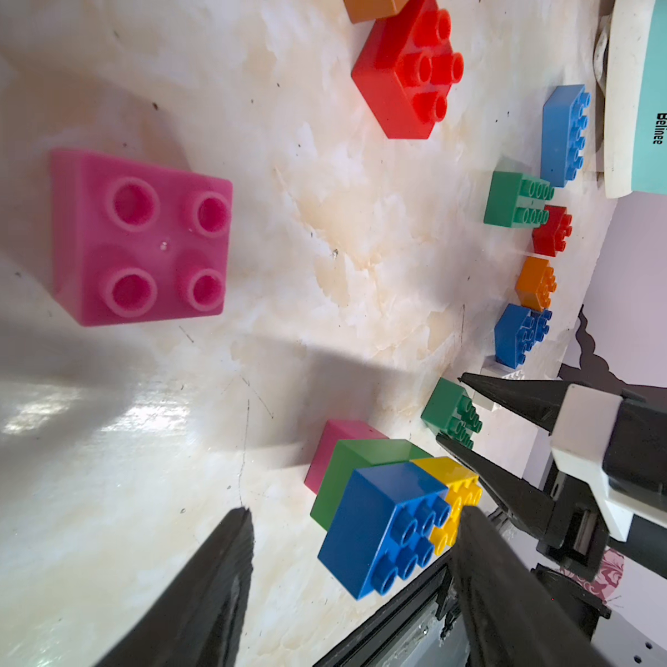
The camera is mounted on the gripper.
Input: Pulled directly away from the camera, would the green brick at x=452, y=418 lead the way ahead of the pink brick at x=140, y=218?
A. yes B. no
Output: A
Input: Does the pink brick at x=140, y=218 fail to be farther from the camera than the green brick at x=452, y=418?
A. no B. yes
Output: B
Input: If the green brick at x=452, y=418 were pulled directly toward the pink brick at x=140, y=218, would it move to the right or left in the image?
A. right B. left
Output: B
Input: Which is nearer the left edge of the frame, the green brick at x=452, y=418 or the pink brick at x=140, y=218?
A. the pink brick B. the green brick
Output: A
